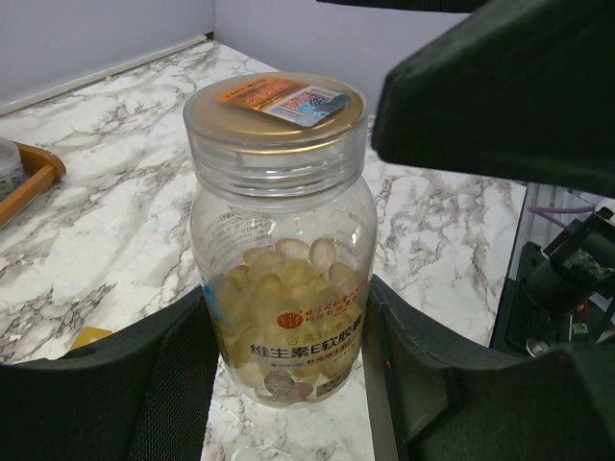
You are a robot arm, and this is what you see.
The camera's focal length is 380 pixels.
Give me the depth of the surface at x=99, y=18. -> The depth is 61.7 cm.
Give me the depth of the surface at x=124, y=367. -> The depth is 6.5 cm.
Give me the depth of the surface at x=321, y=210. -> The depth is 8.2 cm.
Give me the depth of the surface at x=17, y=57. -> The depth is 54.1 cm.
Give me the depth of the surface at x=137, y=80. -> The depth is 65.2 cm.
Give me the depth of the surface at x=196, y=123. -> The depth is 7.2 cm.
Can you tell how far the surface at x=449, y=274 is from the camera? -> Its depth is about 49.3 cm.
